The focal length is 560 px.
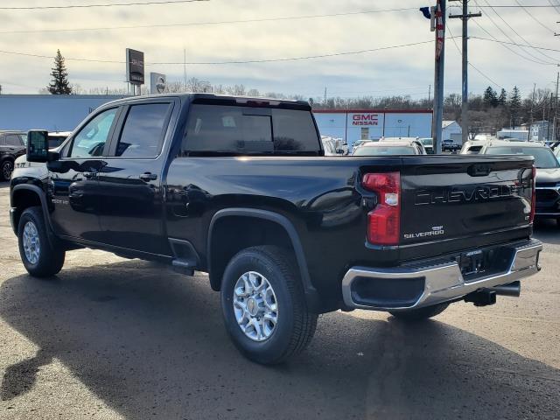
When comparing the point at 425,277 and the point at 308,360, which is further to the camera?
the point at 308,360

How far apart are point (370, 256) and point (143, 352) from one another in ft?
7.16

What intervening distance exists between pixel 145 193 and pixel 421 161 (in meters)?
2.61

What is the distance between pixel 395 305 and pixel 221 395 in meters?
1.34

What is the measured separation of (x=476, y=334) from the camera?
5.04 meters

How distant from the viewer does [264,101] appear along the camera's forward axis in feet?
18.8

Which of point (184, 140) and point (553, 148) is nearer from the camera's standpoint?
point (184, 140)

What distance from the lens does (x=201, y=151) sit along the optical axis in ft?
16.7

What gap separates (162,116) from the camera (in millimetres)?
5227

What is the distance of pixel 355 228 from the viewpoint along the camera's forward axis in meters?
3.57

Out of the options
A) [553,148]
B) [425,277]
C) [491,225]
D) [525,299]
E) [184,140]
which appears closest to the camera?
[425,277]

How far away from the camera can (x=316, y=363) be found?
4355mm

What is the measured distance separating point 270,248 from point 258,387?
1.02 metres

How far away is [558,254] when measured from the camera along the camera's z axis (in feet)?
28.7

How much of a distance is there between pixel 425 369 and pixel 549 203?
7.74 metres

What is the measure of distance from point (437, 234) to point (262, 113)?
2603 mm

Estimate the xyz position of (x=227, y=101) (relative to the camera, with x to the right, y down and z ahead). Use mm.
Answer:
(-505, -1057, 5387)

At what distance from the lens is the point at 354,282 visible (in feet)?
11.7

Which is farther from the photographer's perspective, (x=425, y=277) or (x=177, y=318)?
(x=177, y=318)

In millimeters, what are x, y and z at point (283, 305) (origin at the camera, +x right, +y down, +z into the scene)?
(28, 689, 3990)

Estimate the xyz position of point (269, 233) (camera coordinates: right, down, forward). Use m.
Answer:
(-0.09, 0.19, 4.47)

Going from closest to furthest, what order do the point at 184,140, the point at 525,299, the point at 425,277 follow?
the point at 425,277 < the point at 184,140 < the point at 525,299

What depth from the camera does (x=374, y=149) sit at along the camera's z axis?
1441cm
